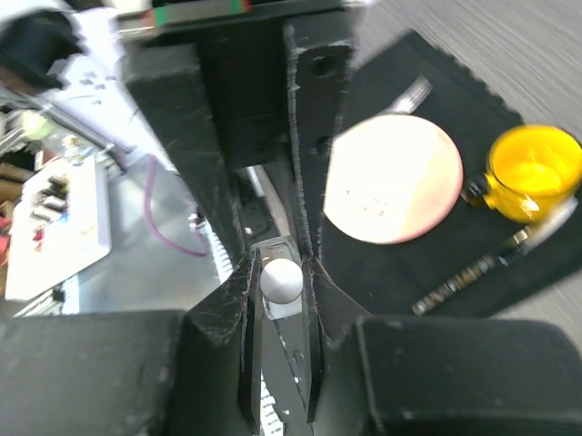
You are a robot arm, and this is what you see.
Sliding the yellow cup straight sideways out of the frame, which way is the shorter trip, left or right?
Right
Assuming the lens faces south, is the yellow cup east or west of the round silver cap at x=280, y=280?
West
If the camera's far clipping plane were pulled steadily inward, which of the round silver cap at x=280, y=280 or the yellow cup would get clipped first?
The yellow cup
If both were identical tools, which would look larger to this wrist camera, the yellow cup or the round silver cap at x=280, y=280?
The round silver cap
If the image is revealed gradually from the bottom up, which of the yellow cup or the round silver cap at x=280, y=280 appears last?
The yellow cup
